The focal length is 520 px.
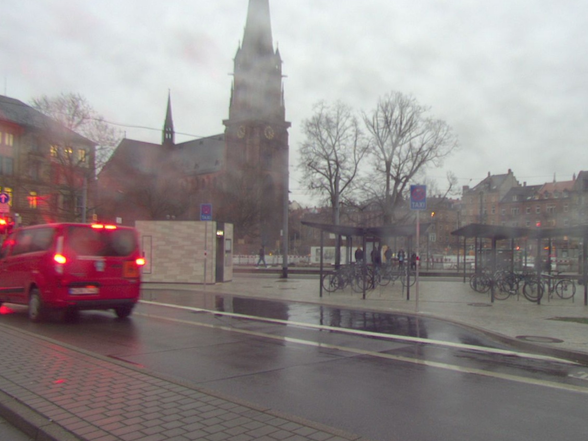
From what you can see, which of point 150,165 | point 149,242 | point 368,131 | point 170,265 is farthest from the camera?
point 150,165

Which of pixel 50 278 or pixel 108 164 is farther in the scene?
pixel 108 164

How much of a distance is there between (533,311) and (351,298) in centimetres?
609

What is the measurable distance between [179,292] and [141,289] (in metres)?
9.37

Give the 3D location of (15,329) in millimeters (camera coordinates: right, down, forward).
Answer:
(-4718, 1823, 9459)

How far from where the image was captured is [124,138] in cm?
7119

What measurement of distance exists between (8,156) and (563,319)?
85.7m

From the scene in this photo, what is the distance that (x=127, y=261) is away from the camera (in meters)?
10.9

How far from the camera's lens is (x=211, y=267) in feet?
77.8

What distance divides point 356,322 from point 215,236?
6.24 meters

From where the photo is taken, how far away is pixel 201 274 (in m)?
23.7

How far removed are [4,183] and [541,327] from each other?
69.0 metres

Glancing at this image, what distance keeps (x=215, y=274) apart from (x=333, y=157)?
137 ft

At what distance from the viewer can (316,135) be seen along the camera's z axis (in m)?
69.9

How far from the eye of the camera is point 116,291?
1070cm

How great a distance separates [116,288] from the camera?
1069 cm

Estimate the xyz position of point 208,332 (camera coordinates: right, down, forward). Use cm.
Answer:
(-372, 482, 2345)

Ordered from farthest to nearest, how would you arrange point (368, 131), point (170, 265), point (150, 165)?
point (150, 165) → point (368, 131) → point (170, 265)

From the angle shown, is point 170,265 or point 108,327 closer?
point 108,327

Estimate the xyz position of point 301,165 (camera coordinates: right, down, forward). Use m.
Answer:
(0.99, -6.43, 62.79)

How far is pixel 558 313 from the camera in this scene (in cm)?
1418

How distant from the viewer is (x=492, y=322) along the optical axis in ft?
36.2

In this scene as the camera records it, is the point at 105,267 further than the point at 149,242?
No
